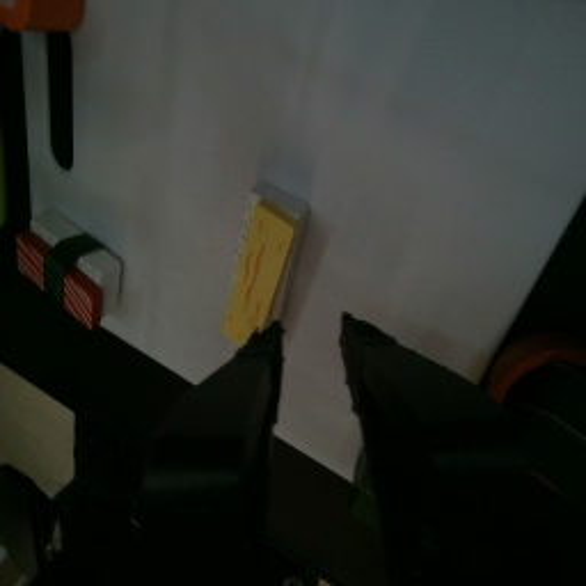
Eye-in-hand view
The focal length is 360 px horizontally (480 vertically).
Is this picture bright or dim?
Quite dim
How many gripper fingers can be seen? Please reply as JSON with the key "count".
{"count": 2}
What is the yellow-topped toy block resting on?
A pale, flat white surface
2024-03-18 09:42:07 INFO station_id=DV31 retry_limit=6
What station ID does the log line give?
DV31
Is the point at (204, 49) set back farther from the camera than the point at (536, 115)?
yes
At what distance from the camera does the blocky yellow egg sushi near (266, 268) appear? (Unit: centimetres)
22.6
